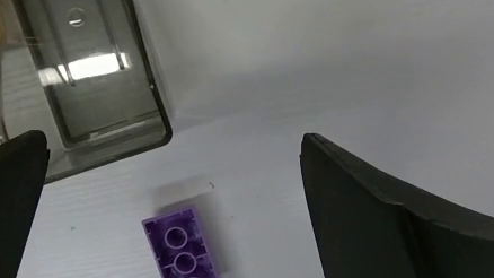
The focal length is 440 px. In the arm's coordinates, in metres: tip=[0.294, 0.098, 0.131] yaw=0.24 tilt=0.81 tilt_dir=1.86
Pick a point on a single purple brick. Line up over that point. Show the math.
Single purple brick: at (185, 262)
Going straight down, the gripper lands at: (193, 105)
Offset right in the picture ≈ -0.003 m
Offset up in the picture ≈ -0.090 m
Picture right, in the arm's axes = (cos(yaw), sin(yaw)) = (cos(0.24), sin(0.24)) = (0.971, 0.238)
Picture up, in the arm's axes = (-sin(yaw), cos(yaw)) = (-0.238, 0.971)
Move = offset right × picture right + offset up × picture up = -0.003 × (0.971, 0.238) + (-0.090) × (-0.238, 0.971) = (0.019, -0.088) m
Target = tip + move = (0.294, 0.098) + (0.019, -0.088) = (0.313, 0.010) m
Distance to move = √(0.019² + (-0.088)²) = 0.090 m
Lined up to begin with (within 0.02 m)? 0.090 ≥ 0.02, so no
